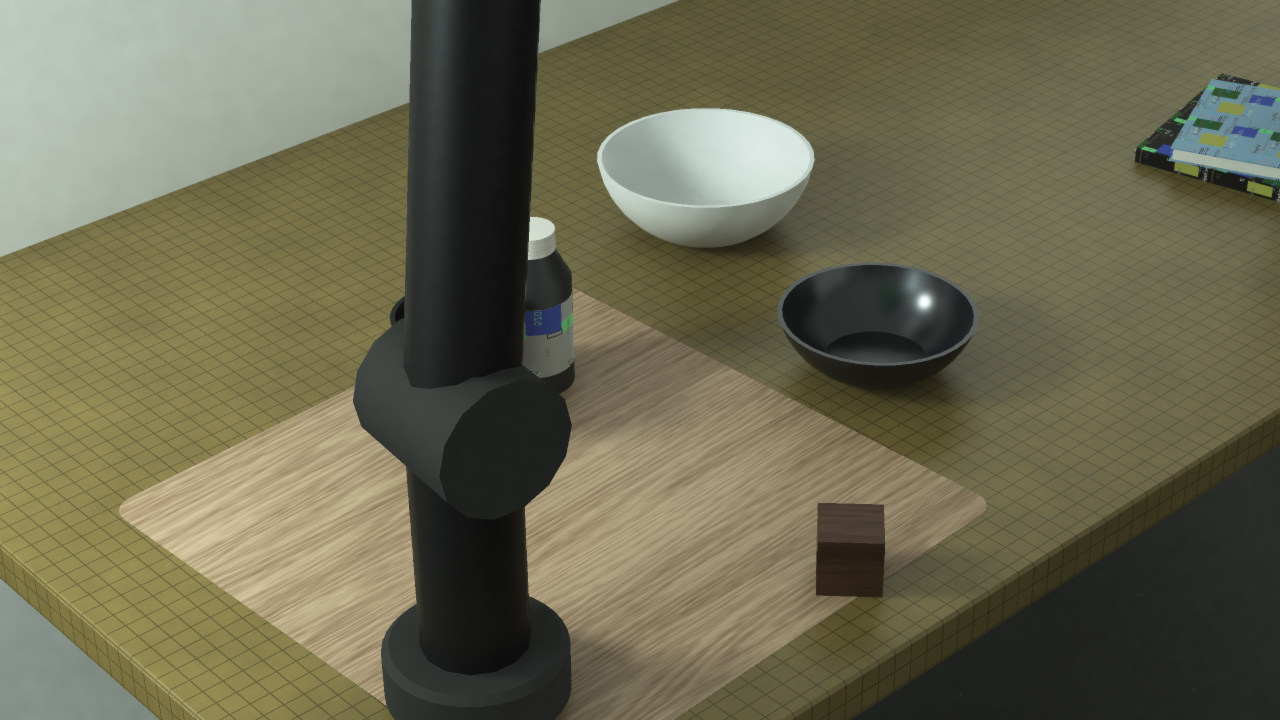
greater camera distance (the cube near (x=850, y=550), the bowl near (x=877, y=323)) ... the bowl
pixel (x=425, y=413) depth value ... 3.7 ft
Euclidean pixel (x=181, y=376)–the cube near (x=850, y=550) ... 1.5 ft
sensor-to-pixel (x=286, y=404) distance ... 4.9 ft
